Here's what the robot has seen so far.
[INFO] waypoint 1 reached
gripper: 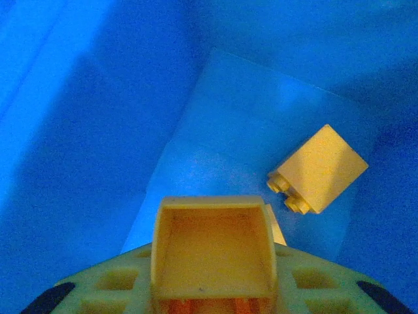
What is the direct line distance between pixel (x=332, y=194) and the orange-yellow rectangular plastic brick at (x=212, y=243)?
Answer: 3.4 inches
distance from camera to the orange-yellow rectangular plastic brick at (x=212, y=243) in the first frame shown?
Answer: 3.1 inches
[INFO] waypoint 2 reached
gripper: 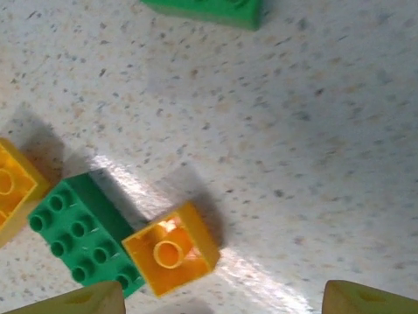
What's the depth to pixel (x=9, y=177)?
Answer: 6.9 inches
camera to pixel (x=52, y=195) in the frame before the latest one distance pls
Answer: 3.0 inches
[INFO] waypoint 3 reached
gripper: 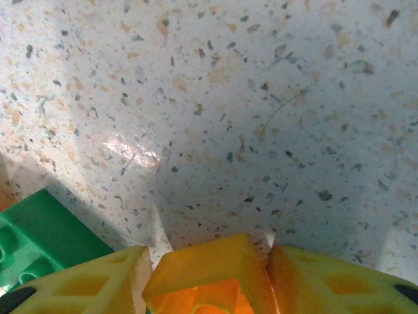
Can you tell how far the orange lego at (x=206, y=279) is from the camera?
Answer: 2.9 inches
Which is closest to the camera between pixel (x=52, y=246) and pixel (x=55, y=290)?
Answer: pixel (x=55, y=290)
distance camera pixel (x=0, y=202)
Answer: 4.3 inches
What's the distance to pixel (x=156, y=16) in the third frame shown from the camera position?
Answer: 2.9 inches
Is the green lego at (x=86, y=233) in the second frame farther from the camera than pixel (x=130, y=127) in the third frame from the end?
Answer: yes
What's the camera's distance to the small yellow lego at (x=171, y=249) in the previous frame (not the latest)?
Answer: 6.2 inches
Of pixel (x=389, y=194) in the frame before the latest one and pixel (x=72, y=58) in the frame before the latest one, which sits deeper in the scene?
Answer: pixel (x=72, y=58) in the frame before the latest one
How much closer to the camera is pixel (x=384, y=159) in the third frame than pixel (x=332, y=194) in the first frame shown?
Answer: 2.4 inches
